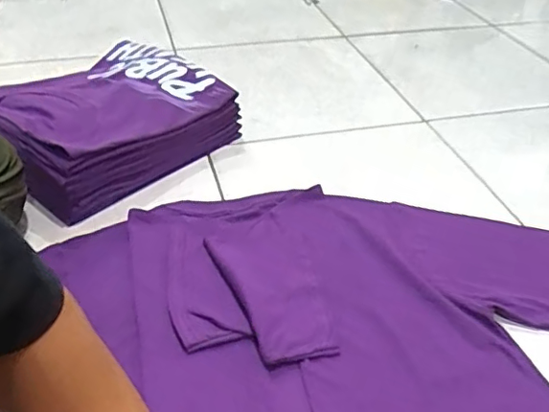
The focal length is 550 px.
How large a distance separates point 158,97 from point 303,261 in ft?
1.176

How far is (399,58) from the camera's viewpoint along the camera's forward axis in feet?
4.130

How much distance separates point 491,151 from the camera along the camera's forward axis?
919mm

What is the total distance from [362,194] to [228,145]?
238 millimetres

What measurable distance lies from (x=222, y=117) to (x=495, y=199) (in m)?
0.441

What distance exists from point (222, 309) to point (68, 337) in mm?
289

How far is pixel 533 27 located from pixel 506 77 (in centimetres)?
43.9

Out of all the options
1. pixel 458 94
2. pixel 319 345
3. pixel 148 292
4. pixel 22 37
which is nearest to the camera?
pixel 319 345

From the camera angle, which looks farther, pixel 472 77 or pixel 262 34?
pixel 262 34

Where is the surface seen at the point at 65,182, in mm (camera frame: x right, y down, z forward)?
(-267, -30, 696)

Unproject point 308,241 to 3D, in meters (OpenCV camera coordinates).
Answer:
(0.046, 0.047, 0.719)

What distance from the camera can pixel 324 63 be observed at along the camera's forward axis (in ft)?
3.865

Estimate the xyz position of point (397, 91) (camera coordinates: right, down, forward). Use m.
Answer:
(0.250, -0.233, 1.111)

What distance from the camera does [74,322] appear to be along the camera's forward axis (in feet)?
1.131

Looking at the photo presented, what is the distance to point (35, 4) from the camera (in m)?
1.360

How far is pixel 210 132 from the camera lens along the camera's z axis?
872 mm

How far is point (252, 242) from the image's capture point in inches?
27.97

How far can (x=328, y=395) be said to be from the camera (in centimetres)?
54.8

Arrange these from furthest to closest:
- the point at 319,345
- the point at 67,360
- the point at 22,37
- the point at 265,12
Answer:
the point at 265,12 → the point at 22,37 → the point at 319,345 → the point at 67,360

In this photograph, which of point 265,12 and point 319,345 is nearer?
point 319,345

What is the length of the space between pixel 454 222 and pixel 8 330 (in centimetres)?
60.4

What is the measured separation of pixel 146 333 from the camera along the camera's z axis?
0.598 m

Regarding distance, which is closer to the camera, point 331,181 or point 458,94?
point 331,181
